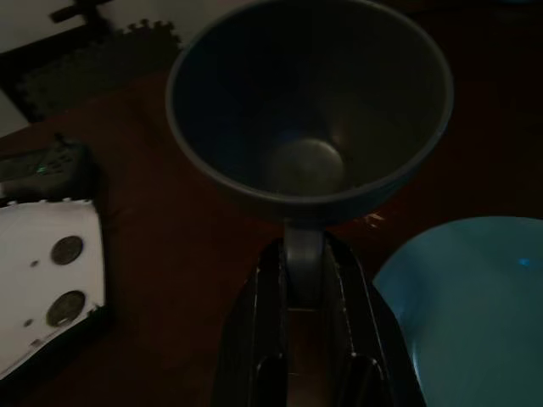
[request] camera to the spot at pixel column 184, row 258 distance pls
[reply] About 11.4 inches
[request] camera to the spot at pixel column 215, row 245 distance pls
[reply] About 11.5 inches
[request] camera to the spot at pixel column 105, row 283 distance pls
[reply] About 10.9 inches
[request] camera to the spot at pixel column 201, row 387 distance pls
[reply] About 8.6 inches
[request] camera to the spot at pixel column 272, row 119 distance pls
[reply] About 6.1 inches
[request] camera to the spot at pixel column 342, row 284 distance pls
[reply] About 3.2 inches
